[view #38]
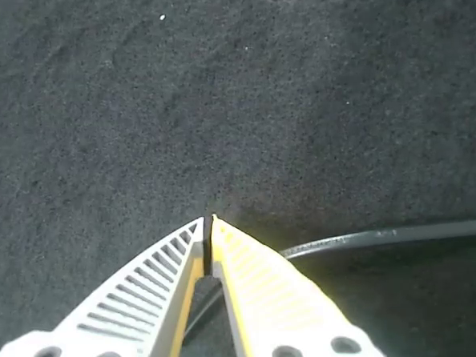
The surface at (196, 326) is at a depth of 13.8 cm.
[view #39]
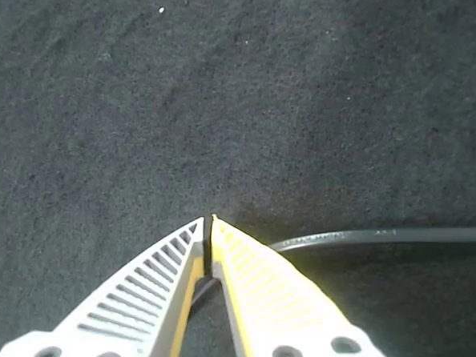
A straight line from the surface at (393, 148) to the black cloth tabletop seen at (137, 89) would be 9.7 cm long.
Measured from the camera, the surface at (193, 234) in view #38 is 11.8 cm away.
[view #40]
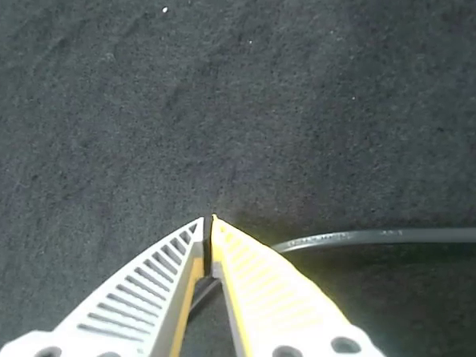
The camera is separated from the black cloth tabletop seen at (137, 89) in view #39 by 14.4 cm.
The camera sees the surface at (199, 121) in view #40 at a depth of 13.7 cm.
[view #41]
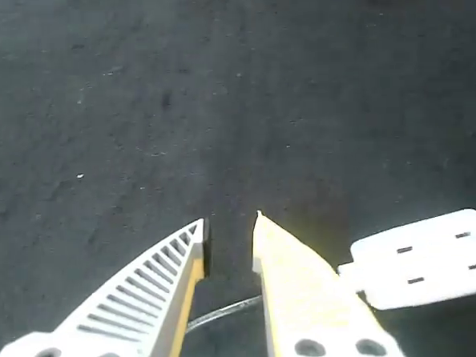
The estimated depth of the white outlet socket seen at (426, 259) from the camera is 14.2 cm.
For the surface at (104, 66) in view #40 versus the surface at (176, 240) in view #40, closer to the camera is the surface at (176, 240) in view #40.
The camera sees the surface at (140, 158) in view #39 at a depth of 14.3 cm.
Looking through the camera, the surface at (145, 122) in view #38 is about 14.5 cm away.
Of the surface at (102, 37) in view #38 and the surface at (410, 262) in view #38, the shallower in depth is the surface at (410, 262) in view #38.
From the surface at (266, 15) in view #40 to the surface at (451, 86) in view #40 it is 6.6 cm.
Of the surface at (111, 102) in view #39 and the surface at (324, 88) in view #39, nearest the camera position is the surface at (324, 88) in view #39.
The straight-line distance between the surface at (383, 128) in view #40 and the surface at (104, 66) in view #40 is 11.0 cm.
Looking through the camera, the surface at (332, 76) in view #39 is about 12.6 cm away.
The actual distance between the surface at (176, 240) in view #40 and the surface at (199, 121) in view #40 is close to 4.8 cm.
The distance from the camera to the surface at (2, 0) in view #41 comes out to 24.1 cm.
